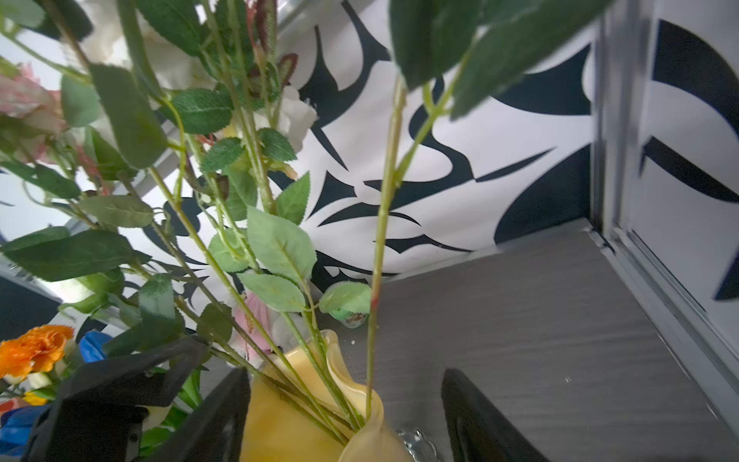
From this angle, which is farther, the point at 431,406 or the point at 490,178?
the point at 490,178

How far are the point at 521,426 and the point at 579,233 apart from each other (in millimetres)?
271

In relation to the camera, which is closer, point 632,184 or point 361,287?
point 361,287

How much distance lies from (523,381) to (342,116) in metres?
0.387

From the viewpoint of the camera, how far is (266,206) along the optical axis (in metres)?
0.182

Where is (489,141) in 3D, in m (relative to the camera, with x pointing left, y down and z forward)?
(-0.180, -0.115, 0.346)

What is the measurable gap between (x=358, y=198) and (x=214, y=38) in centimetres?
30.0

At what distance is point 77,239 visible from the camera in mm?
197

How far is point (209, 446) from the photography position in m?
0.070

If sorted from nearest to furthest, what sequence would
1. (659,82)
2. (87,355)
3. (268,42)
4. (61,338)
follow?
1. (268,42)
2. (659,82)
3. (87,355)
4. (61,338)

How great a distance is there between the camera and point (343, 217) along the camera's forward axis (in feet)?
1.521

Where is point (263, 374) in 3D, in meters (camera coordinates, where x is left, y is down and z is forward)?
(0.083, 0.118, 0.232)

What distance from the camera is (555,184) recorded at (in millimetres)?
378

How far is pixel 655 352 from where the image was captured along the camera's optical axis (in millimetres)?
273

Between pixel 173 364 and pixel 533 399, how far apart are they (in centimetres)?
36.9

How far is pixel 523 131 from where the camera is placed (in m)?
0.333

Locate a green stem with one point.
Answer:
[379, 240]

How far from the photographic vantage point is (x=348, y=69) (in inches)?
12.11
